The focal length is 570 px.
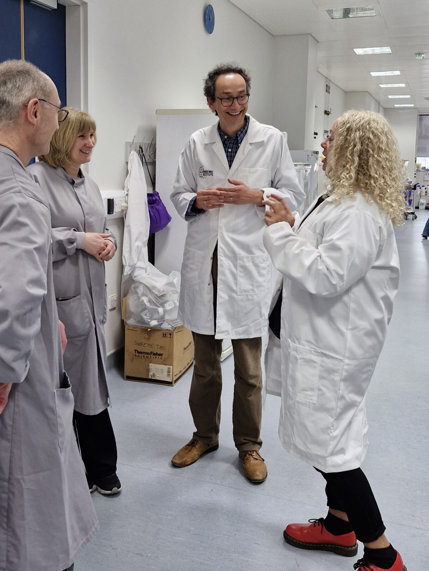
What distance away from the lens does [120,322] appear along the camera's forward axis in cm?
375

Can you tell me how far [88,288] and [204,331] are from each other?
0.58 m

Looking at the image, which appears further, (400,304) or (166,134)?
(400,304)

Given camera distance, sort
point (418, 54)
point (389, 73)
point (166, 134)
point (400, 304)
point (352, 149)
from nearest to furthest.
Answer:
point (352, 149) < point (166, 134) < point (400, 304) < point (418, 54) < point (389, 73)

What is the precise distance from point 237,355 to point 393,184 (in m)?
1.12

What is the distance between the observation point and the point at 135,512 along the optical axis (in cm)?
220

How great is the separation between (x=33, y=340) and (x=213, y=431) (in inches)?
60.7

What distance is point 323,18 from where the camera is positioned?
587cm

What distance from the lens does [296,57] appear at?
6.71m

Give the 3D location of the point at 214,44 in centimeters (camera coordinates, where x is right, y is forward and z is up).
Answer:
(0, 496, 218)

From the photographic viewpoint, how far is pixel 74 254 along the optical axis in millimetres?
1990

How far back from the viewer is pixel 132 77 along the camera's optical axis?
365 centimetres

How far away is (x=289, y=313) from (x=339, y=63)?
25.6 feet

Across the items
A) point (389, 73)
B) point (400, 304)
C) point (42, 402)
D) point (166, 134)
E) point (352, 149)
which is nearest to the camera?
point (42, 402)

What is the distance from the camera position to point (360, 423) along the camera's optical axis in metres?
1.71

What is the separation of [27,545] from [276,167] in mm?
1653

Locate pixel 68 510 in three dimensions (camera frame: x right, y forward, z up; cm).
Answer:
(-35, 141, -53)

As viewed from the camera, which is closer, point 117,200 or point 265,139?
point 265,139

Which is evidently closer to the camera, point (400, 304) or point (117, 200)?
point (117, 200)

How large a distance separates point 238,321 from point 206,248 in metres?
0.33

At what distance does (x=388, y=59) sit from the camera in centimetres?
826

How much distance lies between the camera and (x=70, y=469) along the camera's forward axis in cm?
144

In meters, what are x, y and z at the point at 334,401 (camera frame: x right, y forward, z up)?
(0.33, 1.64, -0.32)
